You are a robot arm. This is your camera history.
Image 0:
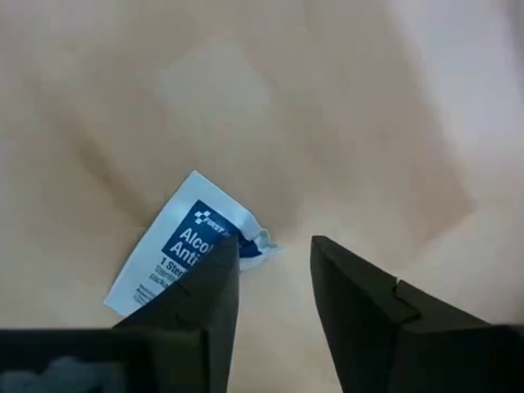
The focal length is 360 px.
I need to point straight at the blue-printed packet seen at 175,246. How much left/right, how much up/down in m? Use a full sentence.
The lateral and vertical move bringing the gripper in line with the blue-printed packet seen at 175,246 is 0.033 metres to the left and 0.003 metres up.
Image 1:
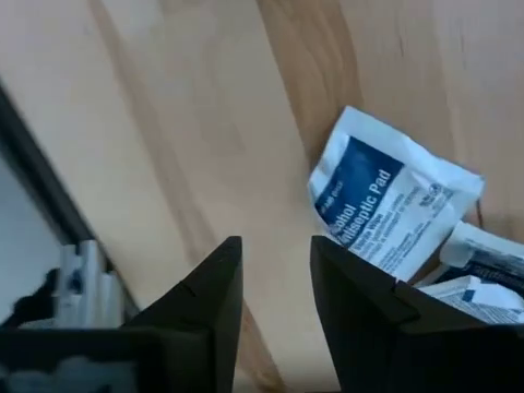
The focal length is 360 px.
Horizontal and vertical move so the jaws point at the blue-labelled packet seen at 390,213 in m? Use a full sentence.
In its own frame, the gripper should go toward the blue-labelled packet seen at 390,213 by 0.034 metres to the right and 0.010 metres up.
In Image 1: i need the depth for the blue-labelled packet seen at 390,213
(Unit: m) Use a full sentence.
The scene depth at the blue-labelled packet seen at 390,213 is 0.114 metres.
